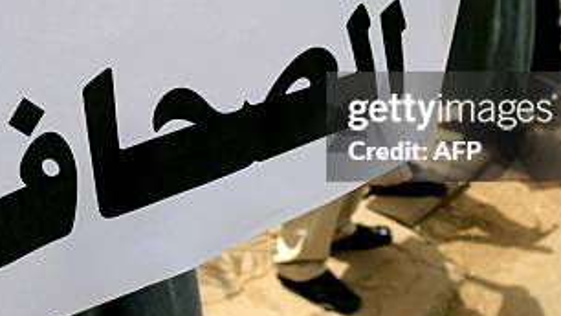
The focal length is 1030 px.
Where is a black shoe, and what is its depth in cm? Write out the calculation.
Position in the image: (325, 293)
Edges: (277, 278), (360, 304)
Apparent span = sqrt((360 - 277)**2 + (304 - 278)**2) = 87 px
Real span ~ 24.5 cm
Distance from the camera = focal length * real span / apparent span = 1030 * 24.5 / 87 = 290.1 cm
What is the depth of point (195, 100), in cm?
164.5
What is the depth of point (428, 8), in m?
1.83
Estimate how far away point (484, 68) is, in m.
3.72
